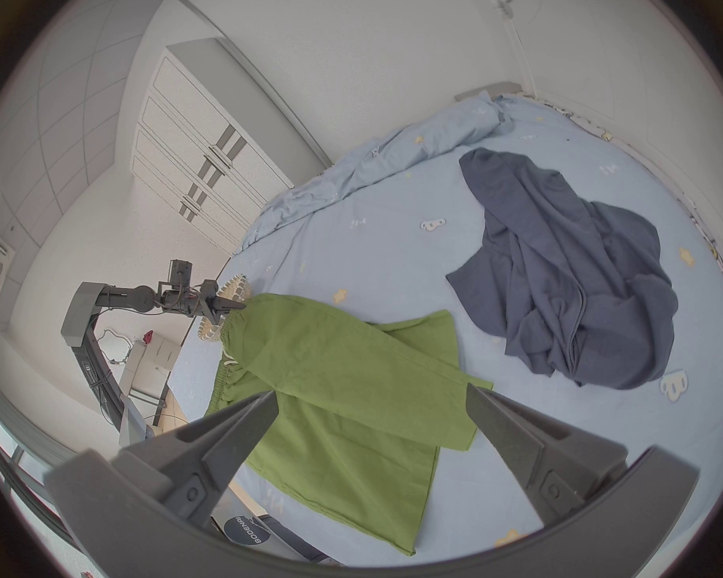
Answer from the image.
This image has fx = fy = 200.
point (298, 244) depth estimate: 27.2 in
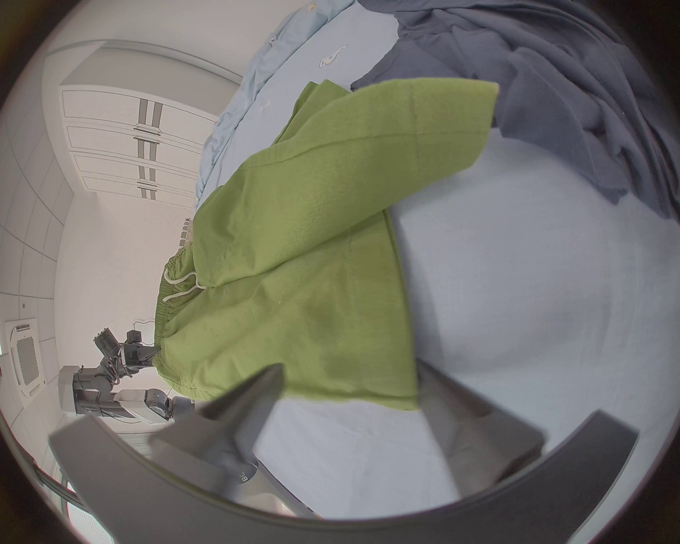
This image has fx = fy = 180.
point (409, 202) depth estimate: 3.5 in
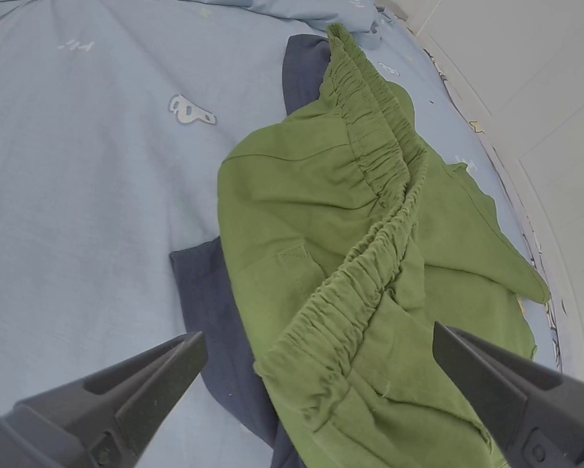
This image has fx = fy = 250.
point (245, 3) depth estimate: 13.9 in
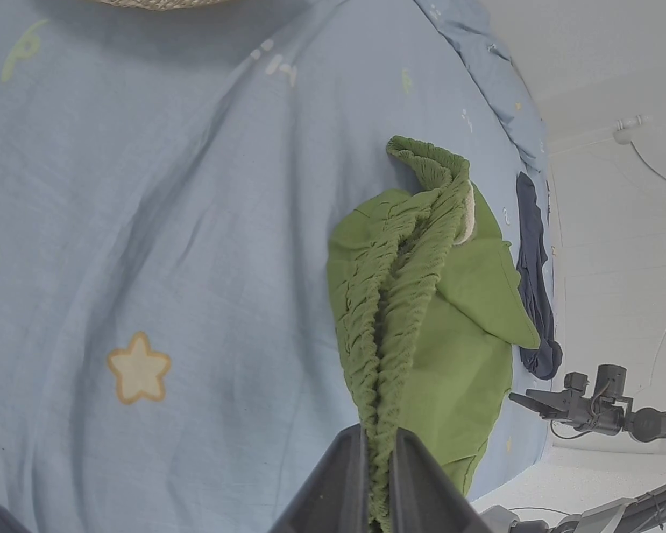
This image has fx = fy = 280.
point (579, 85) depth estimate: 44.2 in
